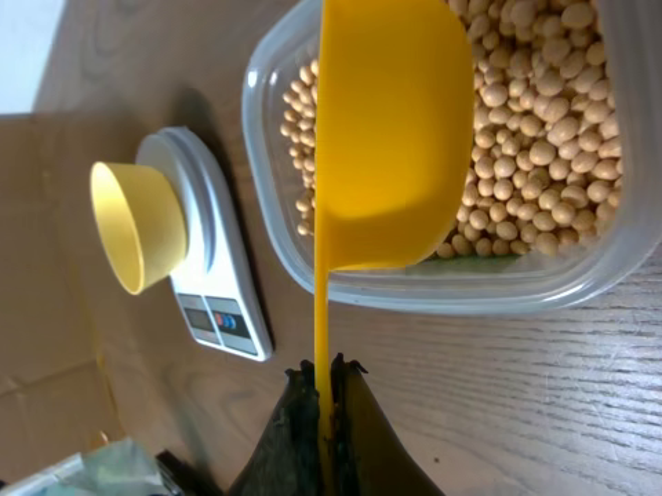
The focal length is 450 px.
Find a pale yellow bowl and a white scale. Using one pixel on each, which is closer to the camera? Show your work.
Pale yellow bowl: pixel (138, 212), depth ≈ 34.9 cm
White scale: pixel (211, 281), depth ≈ 41.0 cm
Comparison: 34.9 < 41.0
Answer: pale yellow bowl
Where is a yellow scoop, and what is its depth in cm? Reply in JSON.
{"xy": [395, 90], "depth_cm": 9.1}
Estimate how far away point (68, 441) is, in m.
1.040
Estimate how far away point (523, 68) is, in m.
0.138
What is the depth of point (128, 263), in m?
0.432
